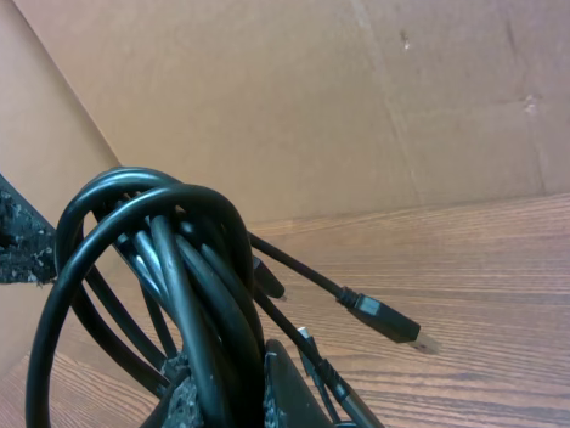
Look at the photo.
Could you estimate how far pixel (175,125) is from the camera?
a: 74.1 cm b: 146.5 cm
a
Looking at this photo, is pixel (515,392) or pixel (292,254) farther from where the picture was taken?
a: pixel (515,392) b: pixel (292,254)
b
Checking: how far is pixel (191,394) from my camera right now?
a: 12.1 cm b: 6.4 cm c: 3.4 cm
b
